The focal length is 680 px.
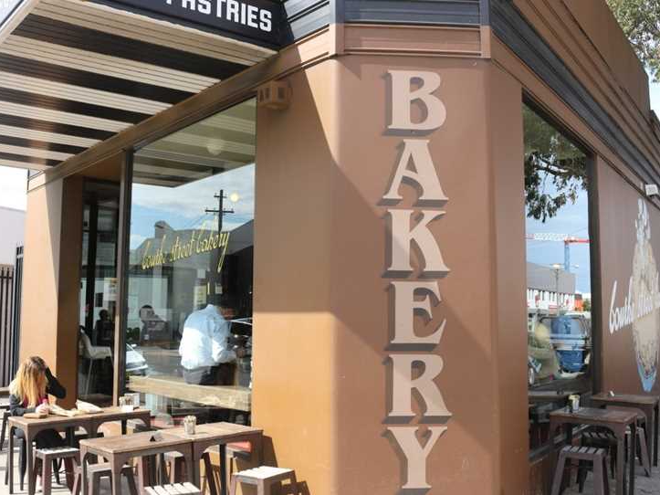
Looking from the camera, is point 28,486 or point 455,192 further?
point 28,486

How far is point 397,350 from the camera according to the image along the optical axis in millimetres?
4633

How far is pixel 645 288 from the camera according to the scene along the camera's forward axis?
10.1m

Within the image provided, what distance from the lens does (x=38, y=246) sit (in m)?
9.53

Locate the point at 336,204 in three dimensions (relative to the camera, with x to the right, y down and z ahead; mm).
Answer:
(44, -299, 4711)

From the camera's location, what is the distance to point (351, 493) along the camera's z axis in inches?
178

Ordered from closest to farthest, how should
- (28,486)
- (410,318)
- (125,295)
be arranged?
(410,318)
(28,486)
(125,295)

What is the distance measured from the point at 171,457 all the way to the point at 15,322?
852 cm

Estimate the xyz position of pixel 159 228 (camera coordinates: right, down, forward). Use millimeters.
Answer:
(-1780, -195, 7138)

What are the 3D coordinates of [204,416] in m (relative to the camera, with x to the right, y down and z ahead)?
(-1.11, 1.50, 6.09)

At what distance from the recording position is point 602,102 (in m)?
8.04

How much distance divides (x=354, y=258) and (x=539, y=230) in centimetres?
232

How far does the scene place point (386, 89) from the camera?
15.7 ft

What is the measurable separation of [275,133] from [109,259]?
4.63m

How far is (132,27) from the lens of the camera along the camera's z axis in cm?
463

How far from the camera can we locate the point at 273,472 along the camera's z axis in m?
4.64

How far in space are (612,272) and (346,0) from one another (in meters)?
5.01

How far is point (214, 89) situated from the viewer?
19.2 feet

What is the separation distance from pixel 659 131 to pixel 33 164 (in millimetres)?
10112

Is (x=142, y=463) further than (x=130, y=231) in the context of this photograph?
No

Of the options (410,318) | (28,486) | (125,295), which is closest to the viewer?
(410,318)

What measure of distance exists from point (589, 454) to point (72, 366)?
21.2ft

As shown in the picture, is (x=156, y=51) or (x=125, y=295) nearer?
(x=156, y=51)
